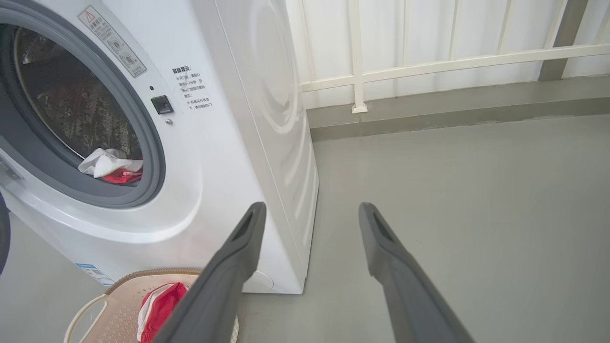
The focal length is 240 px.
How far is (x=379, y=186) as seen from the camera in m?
0.742

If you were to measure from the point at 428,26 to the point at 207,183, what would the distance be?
1022 mm

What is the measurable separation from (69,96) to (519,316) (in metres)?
0.972

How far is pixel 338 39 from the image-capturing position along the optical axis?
946mm

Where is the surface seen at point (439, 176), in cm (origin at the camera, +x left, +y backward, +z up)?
(-41.5, -71.9, -2.2)

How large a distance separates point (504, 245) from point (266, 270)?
51.6cm

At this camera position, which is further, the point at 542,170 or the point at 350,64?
the point at 350,64

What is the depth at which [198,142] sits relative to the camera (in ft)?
0.958

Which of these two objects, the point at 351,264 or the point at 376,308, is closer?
the point at 376,308

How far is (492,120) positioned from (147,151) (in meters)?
1.113

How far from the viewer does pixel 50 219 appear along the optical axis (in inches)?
17.48

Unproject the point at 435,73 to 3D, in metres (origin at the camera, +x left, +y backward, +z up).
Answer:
(-0.580, -1.032, 0.432)

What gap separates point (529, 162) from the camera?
678 mm

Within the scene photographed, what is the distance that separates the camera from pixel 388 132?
38.96 inches

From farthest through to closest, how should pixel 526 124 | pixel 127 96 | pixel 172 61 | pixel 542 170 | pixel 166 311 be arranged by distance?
pixel 526 124
pixel 542 170
pixel 166 311
pixel 127 96
pixel 172 61

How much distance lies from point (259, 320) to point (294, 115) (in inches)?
17.85

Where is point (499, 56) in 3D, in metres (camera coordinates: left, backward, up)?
(-0.770, -0.899, 0.448)

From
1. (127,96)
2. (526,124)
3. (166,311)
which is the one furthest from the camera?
(526,124)

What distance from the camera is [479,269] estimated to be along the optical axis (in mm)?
473

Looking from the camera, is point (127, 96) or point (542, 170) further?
point (542, 170)

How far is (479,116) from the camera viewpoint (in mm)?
891

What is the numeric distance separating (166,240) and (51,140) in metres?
0.294

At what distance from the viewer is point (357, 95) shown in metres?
1.009
